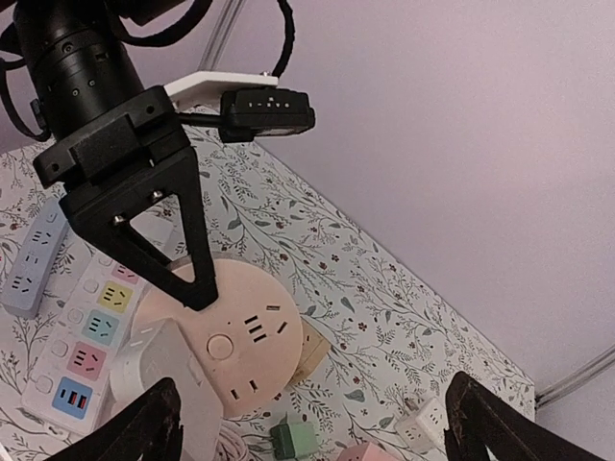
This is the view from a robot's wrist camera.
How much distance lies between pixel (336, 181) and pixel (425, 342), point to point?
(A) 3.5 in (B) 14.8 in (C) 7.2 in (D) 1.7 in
B
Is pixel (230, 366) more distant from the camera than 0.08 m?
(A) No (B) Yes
B
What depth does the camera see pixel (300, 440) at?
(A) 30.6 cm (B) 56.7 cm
A
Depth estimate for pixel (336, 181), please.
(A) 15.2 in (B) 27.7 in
B
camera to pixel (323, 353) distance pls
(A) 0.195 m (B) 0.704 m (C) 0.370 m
C
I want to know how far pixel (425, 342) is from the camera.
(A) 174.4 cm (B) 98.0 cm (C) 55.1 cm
C
